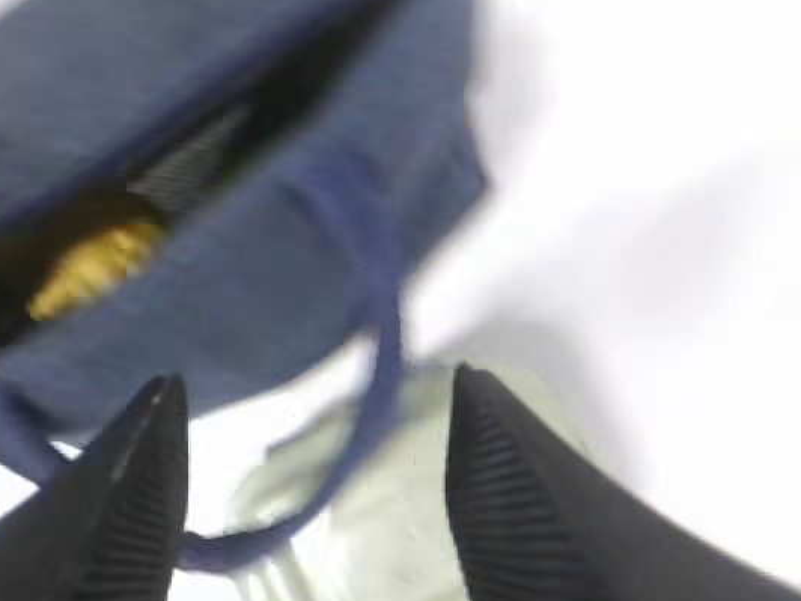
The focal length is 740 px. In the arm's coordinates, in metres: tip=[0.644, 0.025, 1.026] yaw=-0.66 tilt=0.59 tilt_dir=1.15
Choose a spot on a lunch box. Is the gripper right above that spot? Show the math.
Lunch box: at (395, 553)
Spot straight below the gripper: (382, 394)
Error right in the image ≈ 0.007 m
Error up in the image ≈ -0.058 m
Image right, in the arm's axes = (cos(yaw), sin(yaw)) = (cos(-0.66), sin(-0.66)) = (0.790, -0.613)
Image up, in the arm's axes = (-sin(yaw), cos(yaw)) = (0.613, 0.790)
Move = error right × image right + error up × image up = 0.007 × (0.790, -0.613) + (-0.058) × (0.613, 0.790) = (-0.030, -0.050) m
New position = tip + move = (0.644, 0.025) + (-0.030, -0.050) = (0.614, -0.025) m
Length of the move = √((-0.030)² + (-0.050)²) = 0.058 m
Lined up (within 0.02 m)? 0.058 ≥ 0.02, so no
